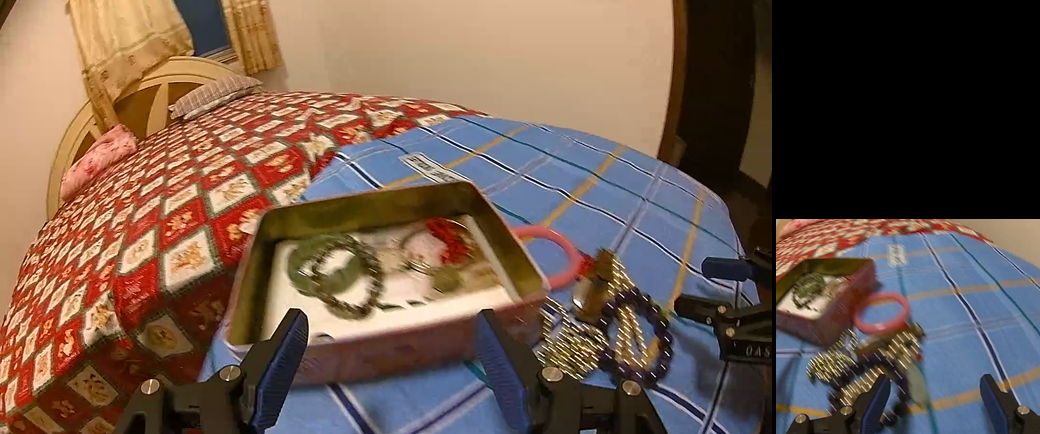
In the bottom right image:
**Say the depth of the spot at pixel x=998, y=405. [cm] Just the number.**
7.2

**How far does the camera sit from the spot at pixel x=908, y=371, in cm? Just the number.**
15.1

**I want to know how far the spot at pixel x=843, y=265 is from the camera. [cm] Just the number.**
28.4

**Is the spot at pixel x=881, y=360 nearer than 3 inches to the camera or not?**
nope

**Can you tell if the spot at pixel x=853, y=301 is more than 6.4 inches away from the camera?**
yep

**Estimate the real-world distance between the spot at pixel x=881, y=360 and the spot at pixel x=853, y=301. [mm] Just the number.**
105

